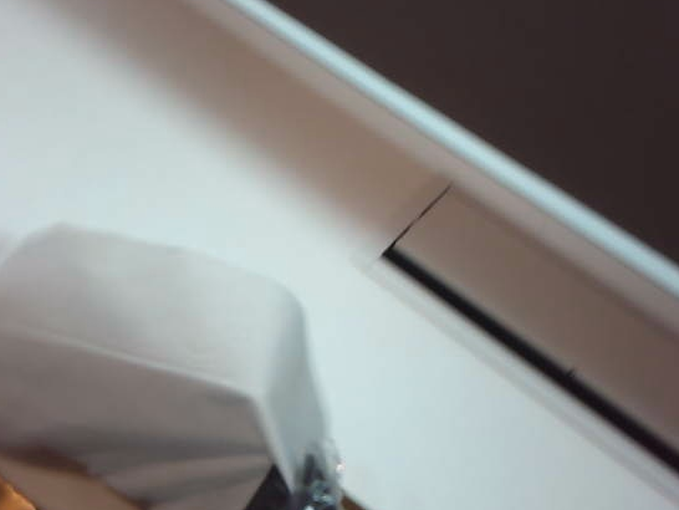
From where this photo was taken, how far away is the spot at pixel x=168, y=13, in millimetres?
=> 416 mm
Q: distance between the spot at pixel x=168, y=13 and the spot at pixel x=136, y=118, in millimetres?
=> 127 mm
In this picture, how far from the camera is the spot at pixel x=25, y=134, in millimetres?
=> 302 mm
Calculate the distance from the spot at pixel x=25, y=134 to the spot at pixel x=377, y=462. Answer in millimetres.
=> 243 mm
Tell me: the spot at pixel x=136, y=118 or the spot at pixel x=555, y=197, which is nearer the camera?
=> the spot at pixel x=136, y=118
